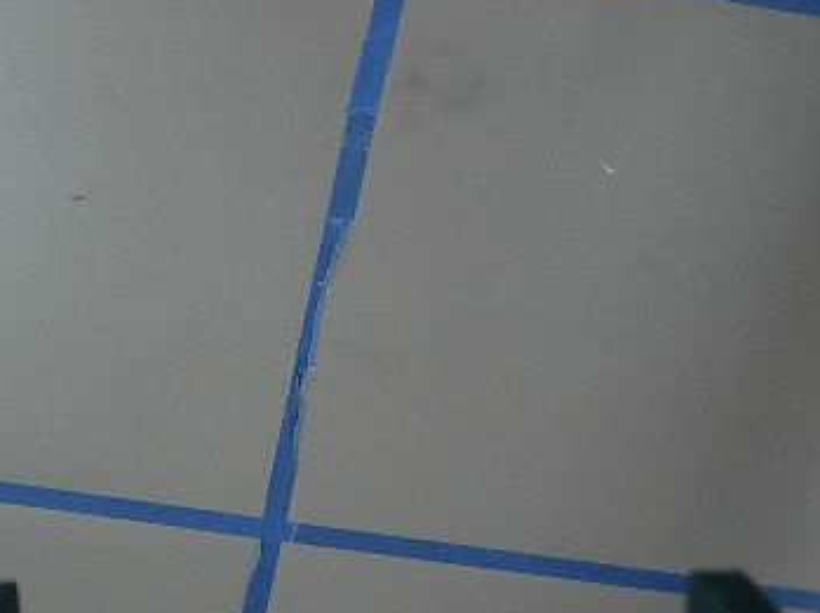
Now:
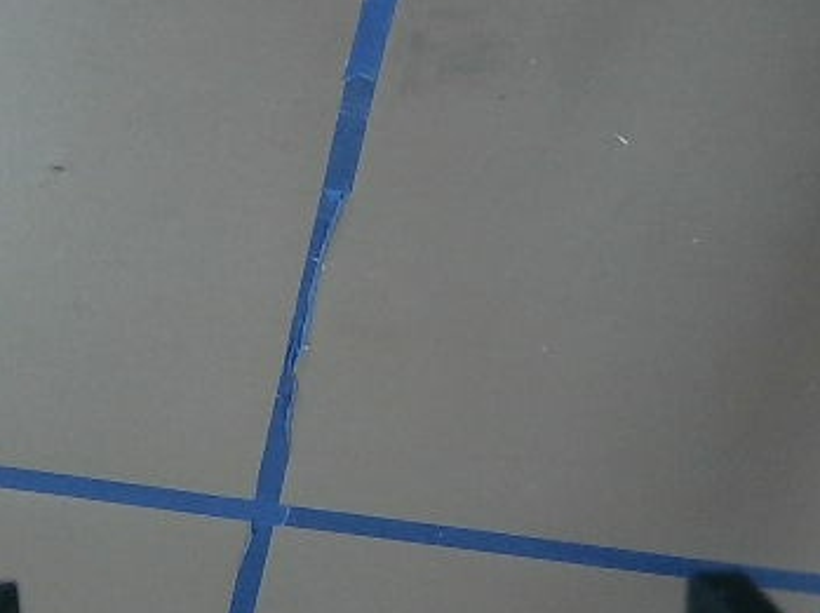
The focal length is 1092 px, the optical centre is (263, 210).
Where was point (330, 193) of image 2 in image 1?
[333, 221]
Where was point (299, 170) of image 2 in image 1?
[304, 199]
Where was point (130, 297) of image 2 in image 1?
[145, 320]
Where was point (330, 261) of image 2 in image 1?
[334, 286]
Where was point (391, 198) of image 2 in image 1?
[391, 225]
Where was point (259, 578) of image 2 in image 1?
[267, 595]
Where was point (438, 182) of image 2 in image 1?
[435, 210]
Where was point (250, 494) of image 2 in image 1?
[258, 511]
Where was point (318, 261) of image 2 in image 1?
[322, 286]
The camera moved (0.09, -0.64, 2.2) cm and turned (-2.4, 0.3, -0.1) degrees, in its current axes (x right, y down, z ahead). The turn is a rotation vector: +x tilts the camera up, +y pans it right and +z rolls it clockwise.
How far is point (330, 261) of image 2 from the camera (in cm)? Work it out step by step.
In image 1: (334, 286)
Lens distortion: small
Corrected for the turn = (334, 286) rotated by (2.4, -0.3, 0.1) degrees = (328, 240)
Parallax in y = 240 - 261 = -21 px
Pixels from centre = 240 - 210 = 30 px
Depth = (focal length * move down - pixels from centre * move ahead) / parallax = (1092 * (-0.64) - 30 * 2.2) / (-21) = (-698.88 - 66) / (-21) = -764.88 / (-21) = 36.4 cm
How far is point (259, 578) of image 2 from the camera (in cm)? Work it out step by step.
In image 1: (267, 595)
Lens distortion: small
Corrected for the turn = (267, 595) rotated by (2.4, -0.3, 0.1) degrees = (261, 544)
Parallax in y = 544 - 578 = -34 px
Pixels from centre = 544 - 210 = 334 px
Depth = (focal length * move down - pixels from centre * move ahead) / parallax = (1092 * (-0.64) - 334 * 2.2) / (-34) = (-698.88 - 734.8) / (-34) = -1433.68 / (-34) = 42.2 cm
